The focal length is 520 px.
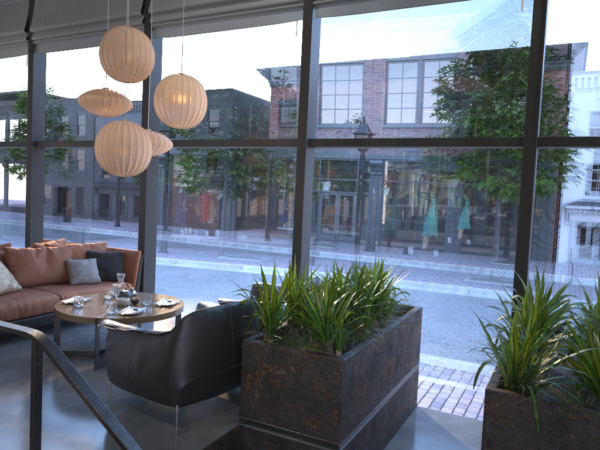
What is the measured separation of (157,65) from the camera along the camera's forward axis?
6.09 metres

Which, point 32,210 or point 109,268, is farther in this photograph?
point 32,210

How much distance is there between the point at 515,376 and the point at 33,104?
679 cm

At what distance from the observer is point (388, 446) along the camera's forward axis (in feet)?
12.7

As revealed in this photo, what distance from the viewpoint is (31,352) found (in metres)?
2.17

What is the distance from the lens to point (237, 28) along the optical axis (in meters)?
5.46

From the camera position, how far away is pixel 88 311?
171 inches

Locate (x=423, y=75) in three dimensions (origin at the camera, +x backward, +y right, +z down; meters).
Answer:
(-4.75, 1.13, -1.36)

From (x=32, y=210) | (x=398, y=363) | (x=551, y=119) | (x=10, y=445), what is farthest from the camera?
(x=551, y=119)

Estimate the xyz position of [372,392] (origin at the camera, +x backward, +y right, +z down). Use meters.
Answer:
(-3.51, 0.49, 1.14)

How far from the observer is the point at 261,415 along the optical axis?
3.27 meters

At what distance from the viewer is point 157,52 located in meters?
6.09

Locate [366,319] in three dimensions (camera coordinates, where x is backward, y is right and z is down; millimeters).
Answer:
(-3674, 470, 669)

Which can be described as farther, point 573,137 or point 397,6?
point 397,6

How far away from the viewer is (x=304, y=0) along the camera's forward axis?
199 inches

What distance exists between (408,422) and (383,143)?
2437 millimetres

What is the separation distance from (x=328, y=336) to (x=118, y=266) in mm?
3605

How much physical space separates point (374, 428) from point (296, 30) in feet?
12.2

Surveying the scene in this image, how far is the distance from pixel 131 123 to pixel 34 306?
2.01 meters

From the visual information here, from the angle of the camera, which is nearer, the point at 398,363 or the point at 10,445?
the point at 10,445

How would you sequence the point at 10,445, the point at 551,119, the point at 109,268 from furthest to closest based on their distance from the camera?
1. the point at 551,119
2. the point at 109,268
3. the point at 10,445

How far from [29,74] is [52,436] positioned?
18.2ft

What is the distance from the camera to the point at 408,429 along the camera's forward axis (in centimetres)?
418
